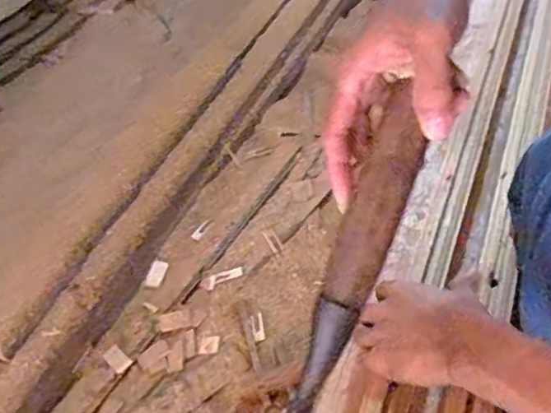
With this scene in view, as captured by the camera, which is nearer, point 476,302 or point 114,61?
point 476,302

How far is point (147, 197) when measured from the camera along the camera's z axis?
1462 mm

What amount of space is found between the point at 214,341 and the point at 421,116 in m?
1.043

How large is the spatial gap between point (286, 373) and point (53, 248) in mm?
728

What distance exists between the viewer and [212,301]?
4.487 ft

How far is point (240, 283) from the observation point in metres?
1.397

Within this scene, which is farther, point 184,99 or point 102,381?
point 184,99

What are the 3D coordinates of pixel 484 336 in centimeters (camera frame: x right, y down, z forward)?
(14.9, 9.3, 40.6)

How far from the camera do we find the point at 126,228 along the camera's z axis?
4.661 feet

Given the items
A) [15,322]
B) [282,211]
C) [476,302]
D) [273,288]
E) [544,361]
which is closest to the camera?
[544,361]

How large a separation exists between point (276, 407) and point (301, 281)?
12.35 inches

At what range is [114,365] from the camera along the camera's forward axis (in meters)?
1.287

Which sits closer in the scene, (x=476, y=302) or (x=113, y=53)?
(x=476, y=302)

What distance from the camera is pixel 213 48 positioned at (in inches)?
67.77

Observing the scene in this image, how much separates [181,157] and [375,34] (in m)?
1.006

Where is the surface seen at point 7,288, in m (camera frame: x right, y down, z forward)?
(-0.688, 0.210, 1.506)

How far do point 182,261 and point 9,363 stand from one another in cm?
44.0

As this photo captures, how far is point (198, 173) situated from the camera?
1591 millimetres

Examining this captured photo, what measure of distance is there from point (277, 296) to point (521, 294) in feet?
2.964

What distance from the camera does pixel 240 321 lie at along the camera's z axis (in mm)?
1324

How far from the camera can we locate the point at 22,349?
122.3cm

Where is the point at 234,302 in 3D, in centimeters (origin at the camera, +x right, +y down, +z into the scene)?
(-9.6, 22.5, 136.1)

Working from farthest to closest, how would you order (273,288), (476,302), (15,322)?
(273,288)
(15,322)
(476,302)
